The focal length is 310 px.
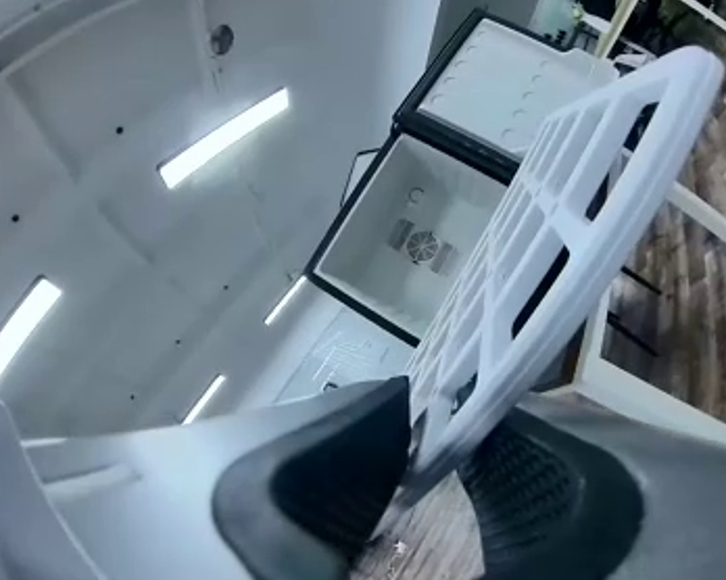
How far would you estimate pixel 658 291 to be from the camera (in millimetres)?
1096

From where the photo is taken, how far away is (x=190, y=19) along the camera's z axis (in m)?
1.817

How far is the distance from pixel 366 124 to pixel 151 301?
3.420 meters

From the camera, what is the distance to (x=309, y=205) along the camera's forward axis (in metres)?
4.792

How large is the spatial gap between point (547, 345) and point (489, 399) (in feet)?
0.075

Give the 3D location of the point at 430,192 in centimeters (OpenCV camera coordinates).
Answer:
(18.4, -26.8, 82.8)

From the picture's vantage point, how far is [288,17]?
2422mm

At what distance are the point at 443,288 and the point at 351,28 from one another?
10.587 ft

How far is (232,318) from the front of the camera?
199.39 inches

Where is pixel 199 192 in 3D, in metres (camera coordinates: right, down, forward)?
(-1.767, -0.956, 3.172)

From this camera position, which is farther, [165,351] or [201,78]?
[165,351]

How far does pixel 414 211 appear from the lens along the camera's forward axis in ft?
2.754

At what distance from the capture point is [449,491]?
100.51 inches

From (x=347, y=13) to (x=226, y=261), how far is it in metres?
3.367

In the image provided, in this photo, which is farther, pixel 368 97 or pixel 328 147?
pixel 328 147

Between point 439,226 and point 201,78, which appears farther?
point 201,78

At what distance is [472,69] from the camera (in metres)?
0.565

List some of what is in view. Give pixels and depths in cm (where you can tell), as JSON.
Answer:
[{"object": "shelf", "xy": [568, 228]}, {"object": "fridge", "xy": [432, 215], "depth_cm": 82.6}]
